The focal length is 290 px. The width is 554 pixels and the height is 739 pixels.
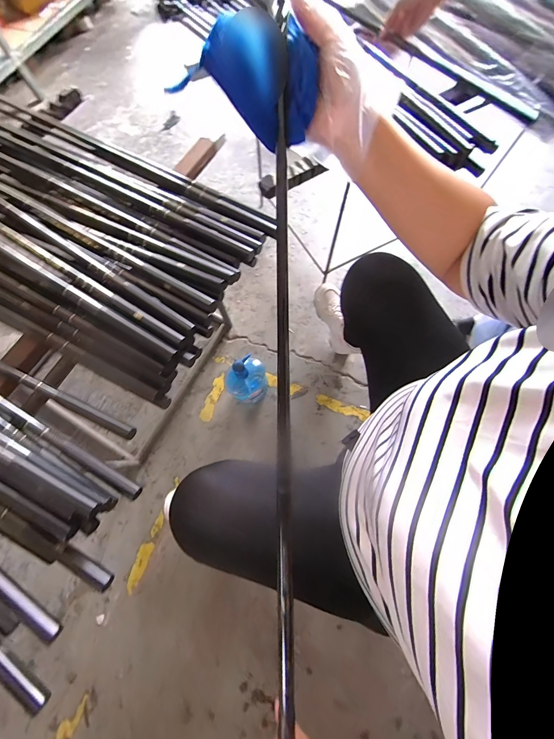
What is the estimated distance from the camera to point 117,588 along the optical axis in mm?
842

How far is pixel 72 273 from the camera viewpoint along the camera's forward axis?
16.15 inches

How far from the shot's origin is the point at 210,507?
423mm

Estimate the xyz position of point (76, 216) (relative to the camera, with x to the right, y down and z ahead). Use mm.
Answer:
(-339, -264, 461)

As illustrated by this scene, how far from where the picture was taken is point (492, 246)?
278 millimetres

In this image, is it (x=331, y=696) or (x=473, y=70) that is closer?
(x=473, y=70)

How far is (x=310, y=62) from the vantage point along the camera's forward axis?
24.4 centimetres

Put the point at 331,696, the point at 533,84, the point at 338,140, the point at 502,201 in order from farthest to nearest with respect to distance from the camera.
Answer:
the point at 502,201, the point at 331,696, the point at 533,84, the point at 338,140

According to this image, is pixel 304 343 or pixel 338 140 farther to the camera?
pixel 304 343

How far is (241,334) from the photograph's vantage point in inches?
39.15

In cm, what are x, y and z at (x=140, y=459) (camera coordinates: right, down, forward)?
(-41.9, 26.0, 90.6)

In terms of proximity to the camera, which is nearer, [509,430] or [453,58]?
[509,430]

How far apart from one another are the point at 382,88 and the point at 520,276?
0.549 m

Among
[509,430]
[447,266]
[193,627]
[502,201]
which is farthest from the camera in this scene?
[502,201]

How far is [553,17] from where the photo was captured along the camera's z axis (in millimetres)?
425

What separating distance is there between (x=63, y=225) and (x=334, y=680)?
111.2cm

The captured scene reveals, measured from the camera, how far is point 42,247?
423mm

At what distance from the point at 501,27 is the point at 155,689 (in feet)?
5.239

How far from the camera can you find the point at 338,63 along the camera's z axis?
23.5 cm

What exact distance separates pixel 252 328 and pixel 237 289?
0.165 m

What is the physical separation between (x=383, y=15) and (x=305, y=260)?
0.619 meters

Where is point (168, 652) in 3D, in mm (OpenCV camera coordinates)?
(-274, 693, 792)

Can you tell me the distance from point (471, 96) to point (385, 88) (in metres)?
0.166
